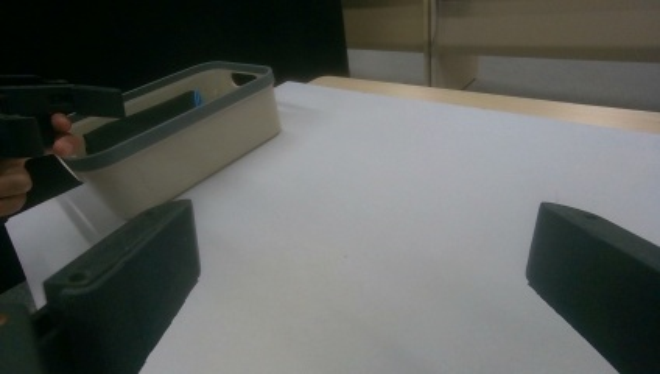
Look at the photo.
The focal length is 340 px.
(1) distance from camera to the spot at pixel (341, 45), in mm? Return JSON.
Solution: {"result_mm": 1600}
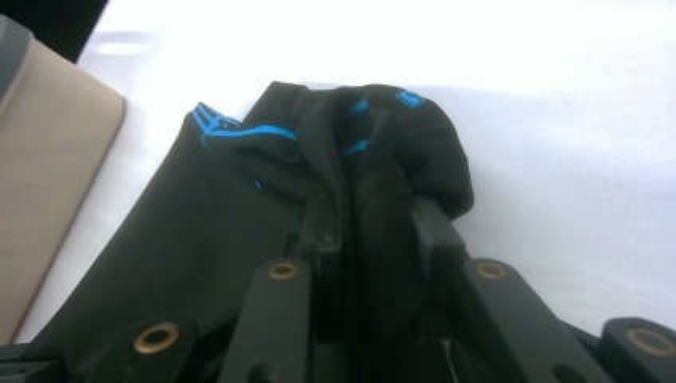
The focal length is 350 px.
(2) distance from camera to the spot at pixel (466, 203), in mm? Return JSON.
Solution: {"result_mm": 97}
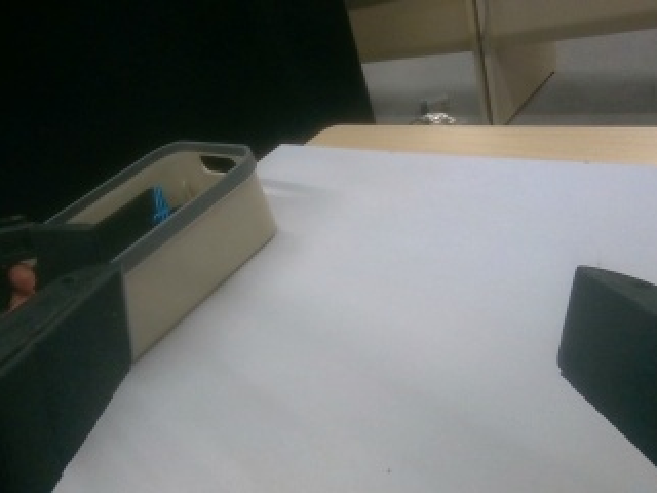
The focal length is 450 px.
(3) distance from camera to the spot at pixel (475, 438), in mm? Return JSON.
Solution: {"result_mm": 236}
